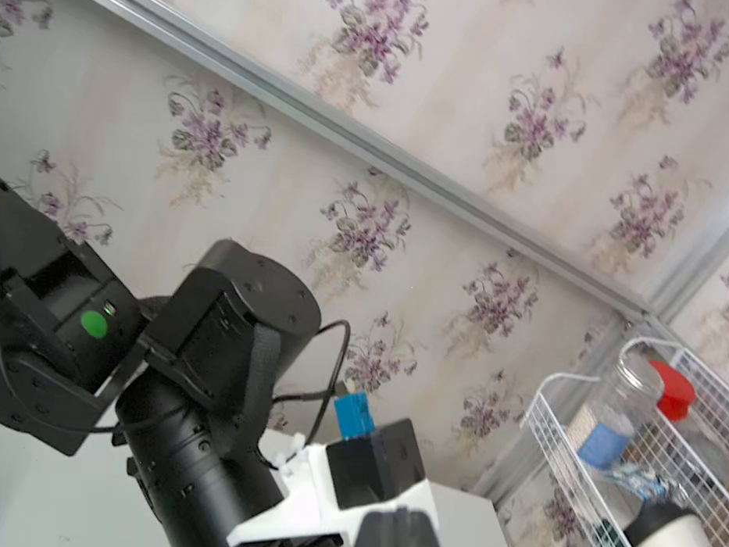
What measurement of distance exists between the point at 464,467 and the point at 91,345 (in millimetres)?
765

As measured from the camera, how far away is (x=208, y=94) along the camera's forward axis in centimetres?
56.8

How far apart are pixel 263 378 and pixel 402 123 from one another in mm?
416

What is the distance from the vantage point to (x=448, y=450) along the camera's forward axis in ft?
2.919

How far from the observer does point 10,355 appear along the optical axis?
0.834 ft

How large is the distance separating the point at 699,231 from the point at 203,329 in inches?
28.96

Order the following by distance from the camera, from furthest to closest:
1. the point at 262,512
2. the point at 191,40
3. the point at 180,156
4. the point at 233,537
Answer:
the point at 180,156
the point at 191,40
the point at 262,512
the point at 233,537

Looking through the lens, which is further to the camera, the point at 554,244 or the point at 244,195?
the point at 554,244

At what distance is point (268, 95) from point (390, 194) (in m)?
0.191

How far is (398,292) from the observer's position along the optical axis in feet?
2.401

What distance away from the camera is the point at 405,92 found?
595mm

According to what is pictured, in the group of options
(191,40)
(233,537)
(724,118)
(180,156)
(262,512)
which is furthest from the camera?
(724,118)

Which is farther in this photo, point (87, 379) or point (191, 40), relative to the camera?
point (191, 40)

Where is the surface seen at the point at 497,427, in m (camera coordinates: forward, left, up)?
(0.881, -0.223, -0.236)

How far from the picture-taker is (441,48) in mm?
576

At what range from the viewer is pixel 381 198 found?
660 millimetres

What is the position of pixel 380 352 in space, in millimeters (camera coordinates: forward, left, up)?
(775, -26, -104)

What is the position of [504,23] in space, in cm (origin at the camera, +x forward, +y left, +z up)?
(57.0, -15.8, 26.4)

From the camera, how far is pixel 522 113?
0.626 m

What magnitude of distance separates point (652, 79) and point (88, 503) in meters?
0.761

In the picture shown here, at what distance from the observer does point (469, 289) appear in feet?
2.442

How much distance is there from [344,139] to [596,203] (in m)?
0.363
